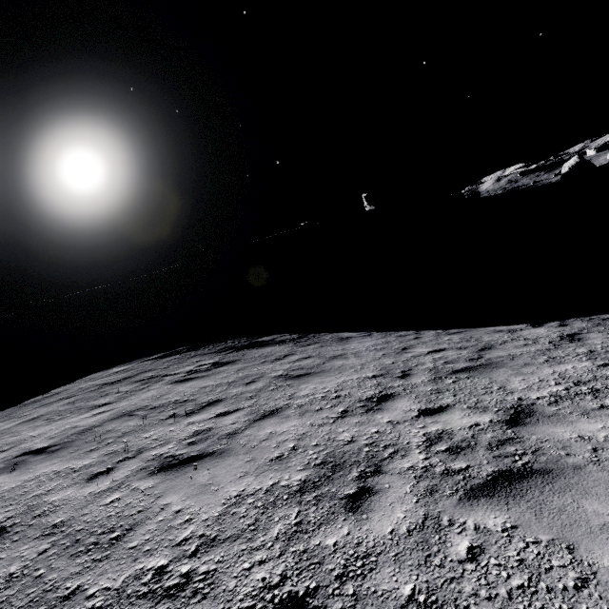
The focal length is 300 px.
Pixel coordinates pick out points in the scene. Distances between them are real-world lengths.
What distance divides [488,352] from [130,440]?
27.8 feet

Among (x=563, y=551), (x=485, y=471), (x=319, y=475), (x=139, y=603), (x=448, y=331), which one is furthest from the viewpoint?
(x=448, y=331)

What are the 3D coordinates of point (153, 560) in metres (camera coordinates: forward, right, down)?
(2.85, -1.41, 2.40)

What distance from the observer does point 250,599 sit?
2.27 meters

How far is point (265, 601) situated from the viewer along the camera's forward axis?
224 centimetres

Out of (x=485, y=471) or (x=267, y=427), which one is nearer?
(x=485, y=471)

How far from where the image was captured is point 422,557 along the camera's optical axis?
2361mm

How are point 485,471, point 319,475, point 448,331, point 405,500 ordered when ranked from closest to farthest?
point 405,500
point 485,471
point 319,475
point 448,331

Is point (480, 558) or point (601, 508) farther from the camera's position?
point (601, 508)

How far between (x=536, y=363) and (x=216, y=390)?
7.68 metres

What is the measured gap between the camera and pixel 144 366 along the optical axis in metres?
14.5

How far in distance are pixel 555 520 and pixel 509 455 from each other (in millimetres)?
1014

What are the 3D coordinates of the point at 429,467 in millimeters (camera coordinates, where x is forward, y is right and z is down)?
(3482, 1431, 1866)

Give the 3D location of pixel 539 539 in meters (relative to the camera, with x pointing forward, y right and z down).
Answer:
(2.34, 1.80, 1.80)

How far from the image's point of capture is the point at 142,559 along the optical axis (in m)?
2.89

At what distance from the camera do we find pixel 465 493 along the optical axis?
297 centimetres

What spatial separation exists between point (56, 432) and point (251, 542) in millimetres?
7189

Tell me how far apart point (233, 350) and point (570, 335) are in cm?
1179

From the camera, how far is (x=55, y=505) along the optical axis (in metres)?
4.12

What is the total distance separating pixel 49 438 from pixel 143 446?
3239mm

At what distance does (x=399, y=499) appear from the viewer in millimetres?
3055

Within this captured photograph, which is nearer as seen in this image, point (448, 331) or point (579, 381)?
point (579, 381)

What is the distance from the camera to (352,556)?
2.48 meters
